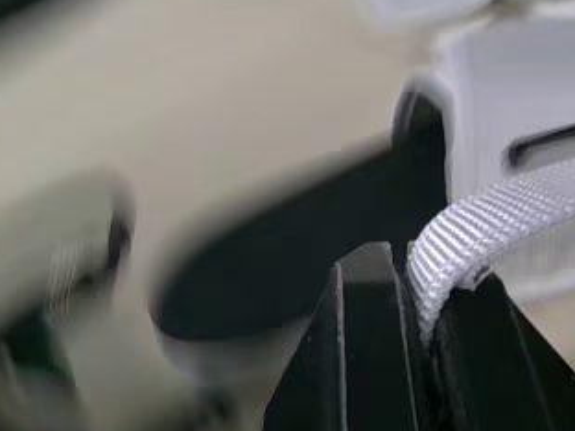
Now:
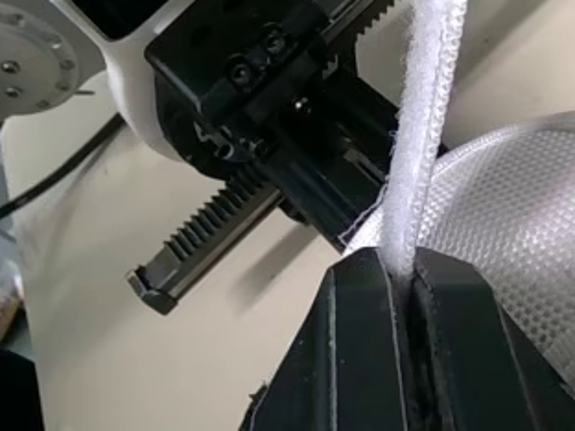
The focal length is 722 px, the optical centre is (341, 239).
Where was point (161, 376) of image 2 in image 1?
out of view
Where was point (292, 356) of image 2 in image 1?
on the gripper
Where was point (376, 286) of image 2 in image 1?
on the gripper
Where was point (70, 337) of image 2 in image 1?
out of view
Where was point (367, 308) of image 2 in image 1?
on the gripper
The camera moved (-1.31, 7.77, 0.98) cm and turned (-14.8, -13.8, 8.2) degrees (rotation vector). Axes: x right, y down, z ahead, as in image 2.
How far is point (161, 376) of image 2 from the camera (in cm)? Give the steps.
In image 1: out of view, so can't triangulate
Depth by eye ≈ 22.2 cm
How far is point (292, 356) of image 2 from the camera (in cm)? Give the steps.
In image 1: it moves with the camera, so can't triangulate
Depth by eye ≈ 7.1 cm
